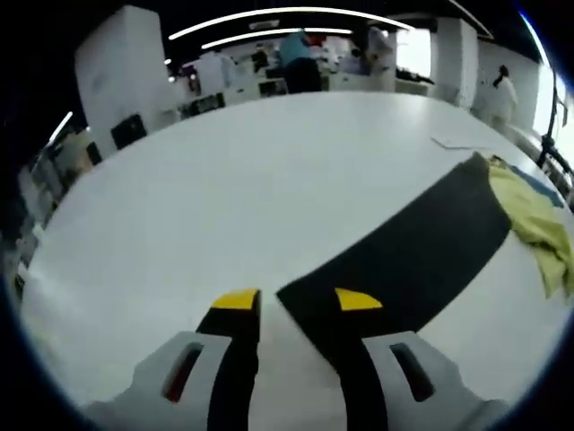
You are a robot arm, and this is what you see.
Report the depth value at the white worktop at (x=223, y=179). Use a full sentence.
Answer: The white worktop at (x=223, y=179) has a depth from the camera of 0.261 meters.
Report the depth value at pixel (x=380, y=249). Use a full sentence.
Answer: Pixel (x=380, y=249) has a depth from the camera of 0.153 meters.
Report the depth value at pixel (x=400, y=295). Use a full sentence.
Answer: Pixel (x=400, y=295) has a depth from the camera of 0.119 meters.
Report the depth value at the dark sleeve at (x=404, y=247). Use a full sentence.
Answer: The dark sleeve at (x=404, y=247) has a depth from the camera of 0.150 meters.
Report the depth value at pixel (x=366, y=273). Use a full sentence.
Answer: Pixel (x=366, y=273) has a depth from the camera of 0.138 meters.
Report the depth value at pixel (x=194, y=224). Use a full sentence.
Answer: Pixel (x=194, y=224) has a depth from the camera of 0.200 meters.
